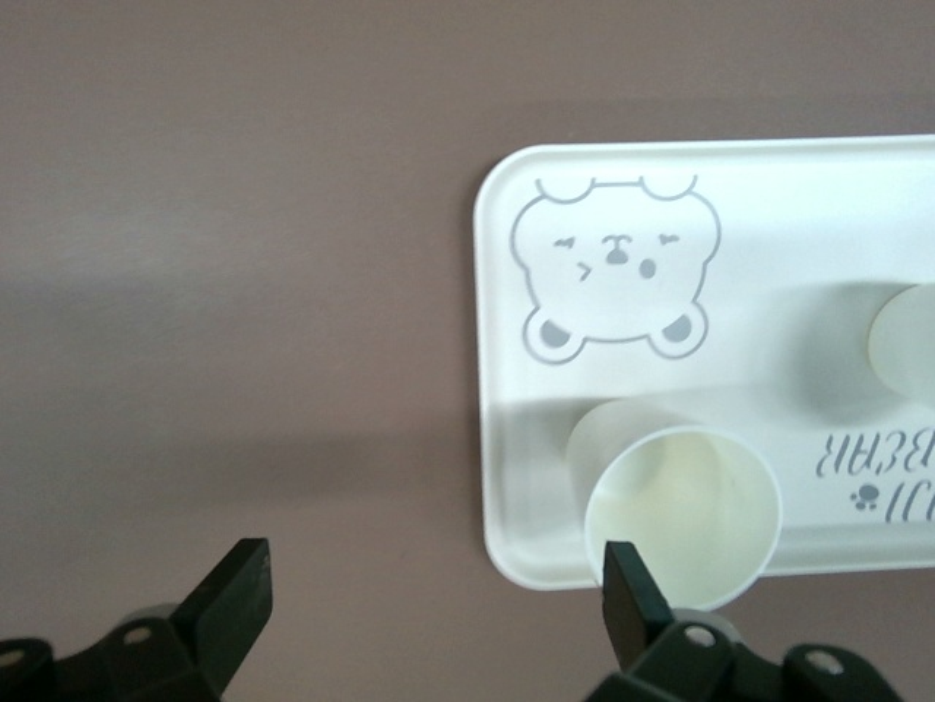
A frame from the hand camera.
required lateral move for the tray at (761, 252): Right.
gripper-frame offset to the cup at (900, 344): Right 22.3 cm, up 5.8 cm and forward 12.1 cm.
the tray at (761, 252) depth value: 28.0 cm.
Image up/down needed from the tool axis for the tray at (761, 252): Up.
